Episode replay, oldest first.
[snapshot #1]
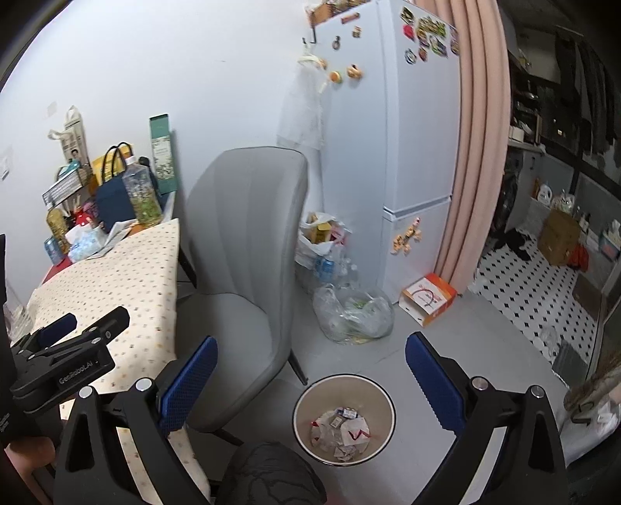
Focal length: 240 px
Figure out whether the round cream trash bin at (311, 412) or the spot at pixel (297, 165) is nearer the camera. the spot at pixel (297, 165)
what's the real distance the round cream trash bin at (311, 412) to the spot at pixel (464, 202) about 109.5 centimeters
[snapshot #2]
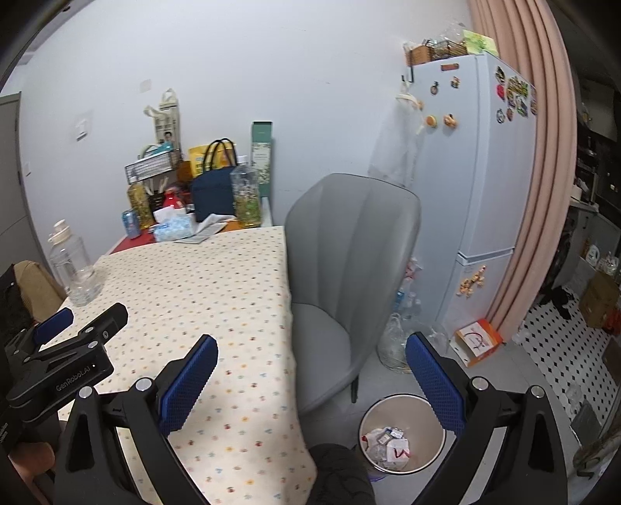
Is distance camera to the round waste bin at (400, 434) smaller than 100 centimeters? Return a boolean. true
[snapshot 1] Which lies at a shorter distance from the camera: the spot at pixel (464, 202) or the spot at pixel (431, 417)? the spot at pixel (431, 417)
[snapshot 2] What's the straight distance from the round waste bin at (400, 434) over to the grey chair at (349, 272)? about 59.4 centimeters
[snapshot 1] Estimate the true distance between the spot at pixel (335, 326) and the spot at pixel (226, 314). about 51.0 centimeters
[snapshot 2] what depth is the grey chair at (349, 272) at about 71.7 centimeters
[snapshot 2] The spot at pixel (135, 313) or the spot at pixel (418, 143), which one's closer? the spot at pixel (135, 313)
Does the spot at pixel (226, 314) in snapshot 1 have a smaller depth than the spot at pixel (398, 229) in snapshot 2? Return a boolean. false
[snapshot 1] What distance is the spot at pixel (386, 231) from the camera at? about 94.0 centimeters
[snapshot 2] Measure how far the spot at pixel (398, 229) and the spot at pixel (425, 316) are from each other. about 85.1 centimeters
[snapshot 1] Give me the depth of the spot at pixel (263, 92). about 87.8 centimeters
